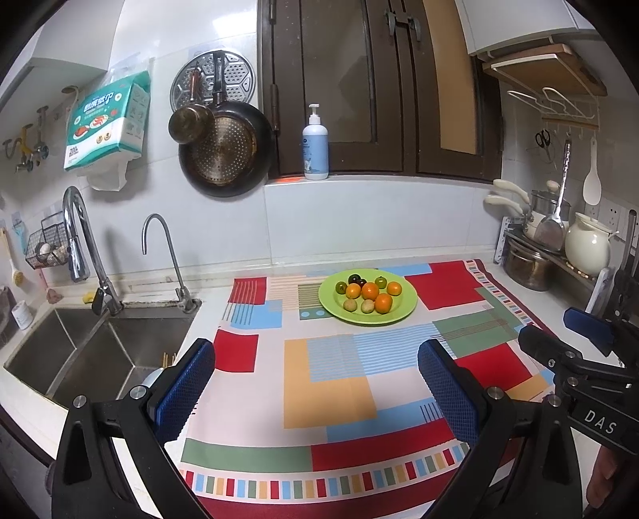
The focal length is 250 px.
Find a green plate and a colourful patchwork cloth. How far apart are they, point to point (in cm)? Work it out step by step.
Green plate: at (407, 300), depth ~ 50.2 cm
Colourful patchwork cloth: at (336, 383), depth ~ 34.1 cm
Gap across the image ~ 19.9 cm
Depth gap = 50.2 - 34.1 = 16.1 cm
Total distance = sqrt(gap across the image**2 + depth gap**2) = sqrt(19.9**2 + 16.1**2) = 25.6 cm
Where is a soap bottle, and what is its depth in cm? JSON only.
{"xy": [316, 144], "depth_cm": 50.5}
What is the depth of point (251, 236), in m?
0.587
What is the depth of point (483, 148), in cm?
58.1
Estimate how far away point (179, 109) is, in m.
0.350
